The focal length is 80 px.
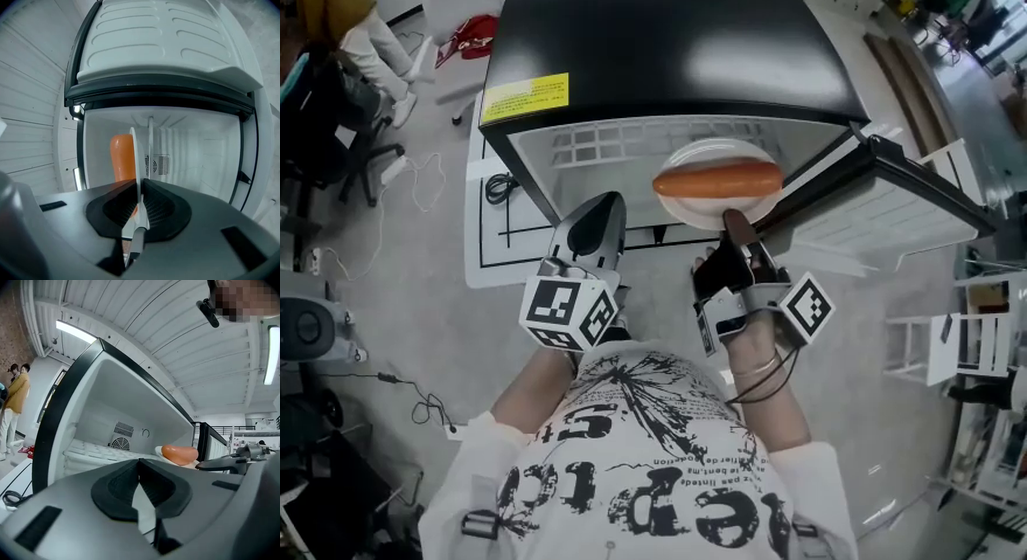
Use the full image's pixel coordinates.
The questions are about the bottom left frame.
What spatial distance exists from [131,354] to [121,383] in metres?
1.847

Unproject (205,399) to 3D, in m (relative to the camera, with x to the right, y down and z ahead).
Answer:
(2.034, -0.633, 2.161)

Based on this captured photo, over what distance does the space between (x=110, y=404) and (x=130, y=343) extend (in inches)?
57.61

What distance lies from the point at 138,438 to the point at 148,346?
167.9 centimetres

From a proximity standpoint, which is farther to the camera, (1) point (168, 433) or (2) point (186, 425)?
(1) point (168, 433)

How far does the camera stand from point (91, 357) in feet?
0.260

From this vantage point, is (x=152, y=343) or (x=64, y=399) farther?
(x=152, y=343)

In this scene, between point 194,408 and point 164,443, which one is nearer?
point 164,443

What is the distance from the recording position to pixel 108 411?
28.0 centimetres

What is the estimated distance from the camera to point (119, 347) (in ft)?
4.285

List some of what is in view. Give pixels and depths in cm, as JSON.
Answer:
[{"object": "little round vent", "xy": [121, 443], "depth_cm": 30.9}]

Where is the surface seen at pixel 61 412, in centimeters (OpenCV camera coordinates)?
(-7.9, -0.7, 6.4)

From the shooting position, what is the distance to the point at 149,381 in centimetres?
13.8

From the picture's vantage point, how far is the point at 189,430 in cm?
28.6

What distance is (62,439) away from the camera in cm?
6.5

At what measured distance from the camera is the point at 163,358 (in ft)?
4.563

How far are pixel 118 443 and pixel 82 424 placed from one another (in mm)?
146

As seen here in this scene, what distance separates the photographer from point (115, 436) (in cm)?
29.7
